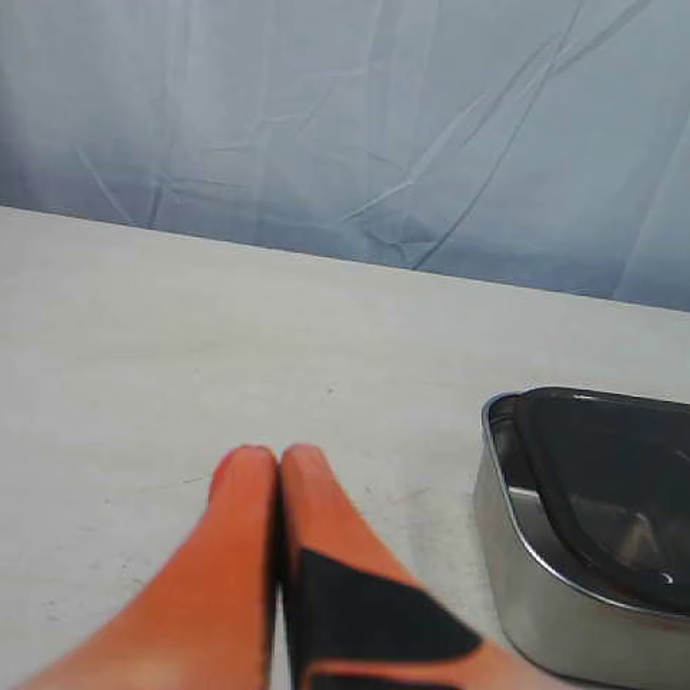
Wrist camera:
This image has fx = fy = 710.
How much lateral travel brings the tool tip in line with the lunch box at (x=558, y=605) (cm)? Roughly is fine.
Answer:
12 centimetres to the right
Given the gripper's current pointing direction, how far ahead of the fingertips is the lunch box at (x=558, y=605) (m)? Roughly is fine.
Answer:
0.14 metres
